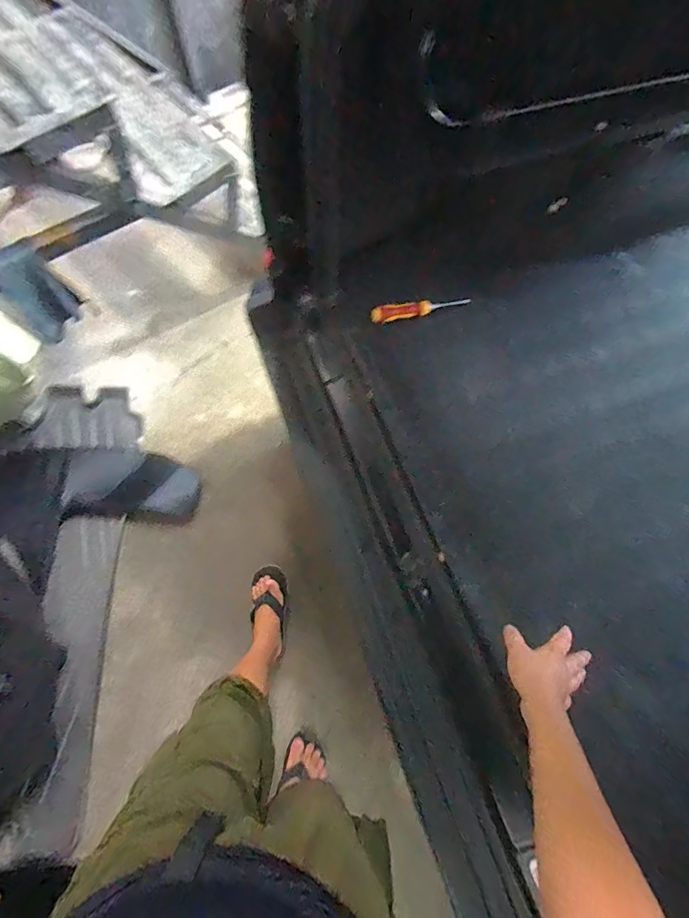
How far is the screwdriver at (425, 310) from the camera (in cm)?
88.9
